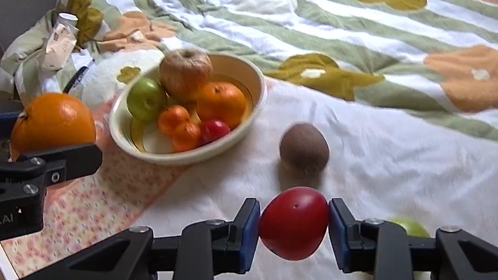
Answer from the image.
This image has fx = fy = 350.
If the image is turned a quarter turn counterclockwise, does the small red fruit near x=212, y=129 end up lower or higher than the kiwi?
lower
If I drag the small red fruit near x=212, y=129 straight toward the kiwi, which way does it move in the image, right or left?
right
